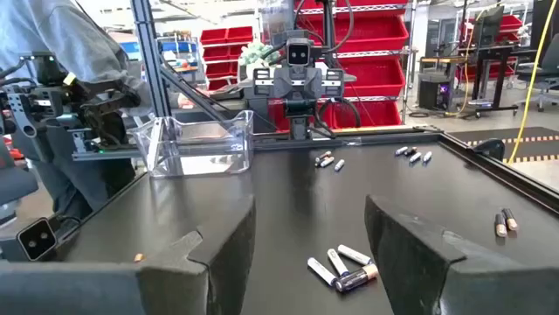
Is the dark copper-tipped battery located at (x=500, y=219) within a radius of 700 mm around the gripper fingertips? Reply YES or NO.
YES.
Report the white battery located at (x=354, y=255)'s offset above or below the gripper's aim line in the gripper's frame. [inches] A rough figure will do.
In gripper coordinates, the vertical correction needed to align with the white battery located at (x=354, y=255) is 7 in down.
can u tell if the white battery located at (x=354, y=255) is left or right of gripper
Pretty sure it's right.
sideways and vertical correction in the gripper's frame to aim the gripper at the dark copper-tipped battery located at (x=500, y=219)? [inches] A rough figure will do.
Move 11 in to the right and 6 in down.
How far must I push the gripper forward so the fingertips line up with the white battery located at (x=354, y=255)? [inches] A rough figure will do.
That'd be 7 in.
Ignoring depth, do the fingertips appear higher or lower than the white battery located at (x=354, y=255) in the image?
The fingertips are higher in the image.
